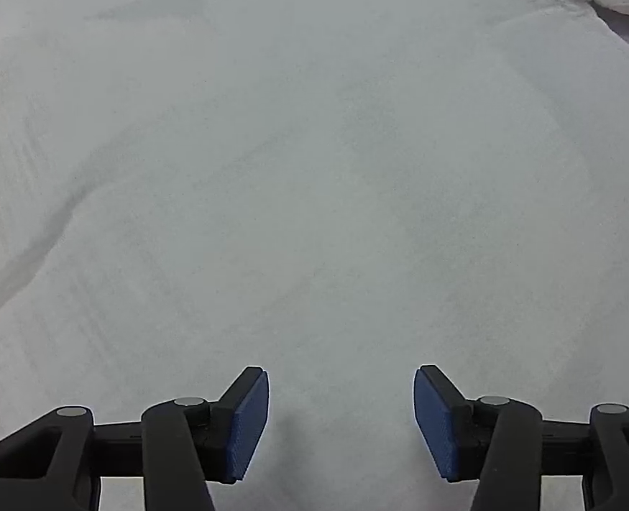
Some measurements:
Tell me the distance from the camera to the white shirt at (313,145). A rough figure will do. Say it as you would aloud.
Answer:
ten inches
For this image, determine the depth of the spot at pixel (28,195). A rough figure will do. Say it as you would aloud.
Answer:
ten inches
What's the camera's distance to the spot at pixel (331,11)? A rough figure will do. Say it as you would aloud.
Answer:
twelve inches
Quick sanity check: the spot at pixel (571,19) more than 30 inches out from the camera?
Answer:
no
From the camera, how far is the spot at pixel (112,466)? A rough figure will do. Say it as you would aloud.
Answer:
four inches
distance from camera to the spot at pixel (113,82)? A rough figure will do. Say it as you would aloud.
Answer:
eleven inches
